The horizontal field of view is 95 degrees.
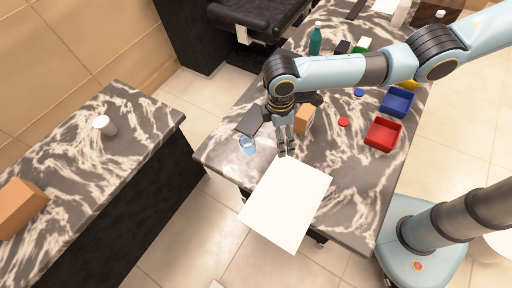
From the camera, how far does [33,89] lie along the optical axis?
148.0 cm

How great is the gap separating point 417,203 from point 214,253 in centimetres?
121.7

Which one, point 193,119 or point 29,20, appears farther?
point 193,119

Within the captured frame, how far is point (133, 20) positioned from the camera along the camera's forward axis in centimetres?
183.2

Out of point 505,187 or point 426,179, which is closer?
point 505,187

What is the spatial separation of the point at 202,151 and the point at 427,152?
5.442ft

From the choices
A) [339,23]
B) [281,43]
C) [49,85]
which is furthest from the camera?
[281,43]

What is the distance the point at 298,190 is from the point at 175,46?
6.165ft

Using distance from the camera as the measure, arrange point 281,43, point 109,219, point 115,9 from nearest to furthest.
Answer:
1. point 109,219
2. point 115,9
3. point 281,43

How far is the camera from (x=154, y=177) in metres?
1.18

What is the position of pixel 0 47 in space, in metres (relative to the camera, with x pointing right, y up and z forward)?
(-1.378, 0.521, 1.278)

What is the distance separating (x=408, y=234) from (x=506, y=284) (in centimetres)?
72.4

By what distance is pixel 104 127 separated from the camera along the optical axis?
3.291 ft

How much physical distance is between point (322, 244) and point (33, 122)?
75.37 inches

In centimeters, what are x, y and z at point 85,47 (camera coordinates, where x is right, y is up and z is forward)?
(-117.1, 66.3, 162.8)

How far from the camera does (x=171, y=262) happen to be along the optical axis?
1481 mm

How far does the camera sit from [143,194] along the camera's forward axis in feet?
3.82

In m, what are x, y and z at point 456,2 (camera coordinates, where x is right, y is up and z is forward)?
(0.945, 0.667, 1.117)

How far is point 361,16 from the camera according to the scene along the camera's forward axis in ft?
4.36

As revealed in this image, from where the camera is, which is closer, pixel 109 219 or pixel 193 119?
pixel 109 219

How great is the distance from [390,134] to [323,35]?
664 millimetres

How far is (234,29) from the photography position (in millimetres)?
1815

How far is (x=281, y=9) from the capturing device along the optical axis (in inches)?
70.44
